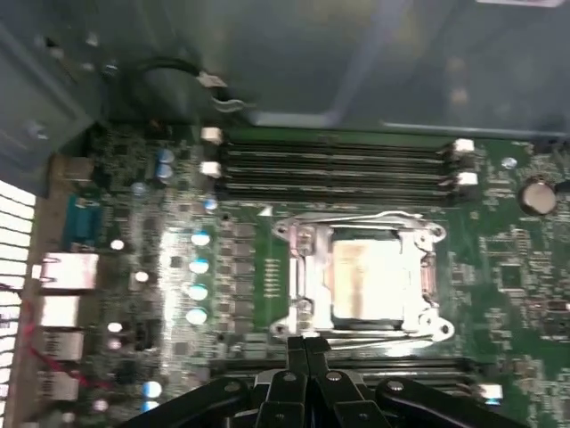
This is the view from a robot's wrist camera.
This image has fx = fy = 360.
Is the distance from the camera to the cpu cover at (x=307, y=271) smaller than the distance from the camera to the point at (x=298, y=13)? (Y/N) N
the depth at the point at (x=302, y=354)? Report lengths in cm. 13.9 centimeters
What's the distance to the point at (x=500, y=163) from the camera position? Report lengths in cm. 22.5 centimeters
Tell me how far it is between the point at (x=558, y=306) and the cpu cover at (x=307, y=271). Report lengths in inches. 5.8 inches
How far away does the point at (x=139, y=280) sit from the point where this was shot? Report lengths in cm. 18.3 centimeters
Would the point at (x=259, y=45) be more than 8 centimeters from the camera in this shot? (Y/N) Y
